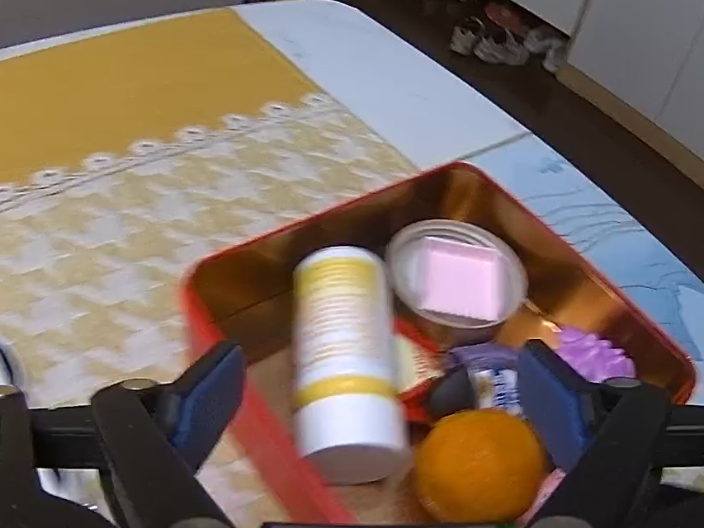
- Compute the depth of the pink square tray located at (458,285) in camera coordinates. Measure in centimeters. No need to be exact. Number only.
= 32
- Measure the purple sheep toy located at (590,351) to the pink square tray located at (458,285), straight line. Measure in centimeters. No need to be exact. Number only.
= 8
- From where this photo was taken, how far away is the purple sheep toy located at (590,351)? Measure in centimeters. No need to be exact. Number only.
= 27
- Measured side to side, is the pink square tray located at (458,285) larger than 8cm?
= No.
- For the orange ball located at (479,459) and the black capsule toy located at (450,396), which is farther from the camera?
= black capsule toy
